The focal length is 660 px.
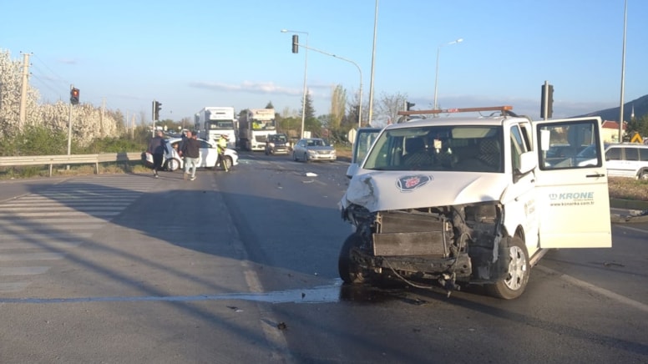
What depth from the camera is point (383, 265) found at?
678 cm

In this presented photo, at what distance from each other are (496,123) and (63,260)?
6.30 m

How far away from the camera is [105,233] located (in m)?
11.9

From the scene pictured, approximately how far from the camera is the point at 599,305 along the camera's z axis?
7004 mm

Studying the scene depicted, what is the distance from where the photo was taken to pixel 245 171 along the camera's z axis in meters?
29.4

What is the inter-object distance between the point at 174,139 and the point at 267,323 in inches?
902

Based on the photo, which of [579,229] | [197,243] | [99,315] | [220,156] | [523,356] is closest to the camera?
[523,356]

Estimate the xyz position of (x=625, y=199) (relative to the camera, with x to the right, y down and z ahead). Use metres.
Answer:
(8.62, 0.49, 18.75)

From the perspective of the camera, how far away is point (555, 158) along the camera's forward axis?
8305 mm

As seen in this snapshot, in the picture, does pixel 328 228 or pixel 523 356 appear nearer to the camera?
pixel 523 356

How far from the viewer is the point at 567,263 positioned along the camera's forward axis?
9.39 m

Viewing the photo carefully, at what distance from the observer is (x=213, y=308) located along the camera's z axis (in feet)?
22.6

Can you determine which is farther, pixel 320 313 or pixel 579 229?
pixel 579 229

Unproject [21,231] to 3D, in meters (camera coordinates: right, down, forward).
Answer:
(-5.48, 0.90, 11.88)

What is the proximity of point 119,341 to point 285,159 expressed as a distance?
3922 cm

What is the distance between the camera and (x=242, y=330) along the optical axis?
6.07 m

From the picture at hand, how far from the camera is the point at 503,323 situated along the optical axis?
6.29 m

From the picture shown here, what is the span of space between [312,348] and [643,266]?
19.0ft

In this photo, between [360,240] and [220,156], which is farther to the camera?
[220,156]

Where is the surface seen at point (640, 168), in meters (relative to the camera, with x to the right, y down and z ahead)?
(12.66, -0.55, 26.22)

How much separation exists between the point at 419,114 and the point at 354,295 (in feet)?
10.7

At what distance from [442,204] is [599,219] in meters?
2.63

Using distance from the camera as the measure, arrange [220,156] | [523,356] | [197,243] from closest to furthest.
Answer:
[523,356] → [197,243] → [220,156]
